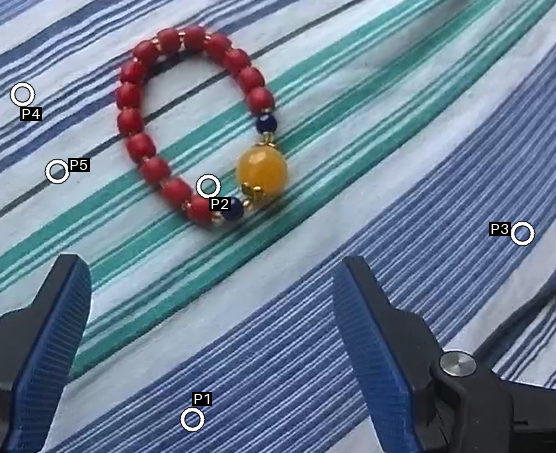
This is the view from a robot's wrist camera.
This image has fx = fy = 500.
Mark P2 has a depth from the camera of 17 centimeters.
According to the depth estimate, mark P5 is 16 centimeters from the camera.
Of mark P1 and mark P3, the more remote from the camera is mark P3.
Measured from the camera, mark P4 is 17 centimeters away.
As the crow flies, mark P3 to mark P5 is 18 centimeters.
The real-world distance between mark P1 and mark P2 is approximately 8 centimeters.
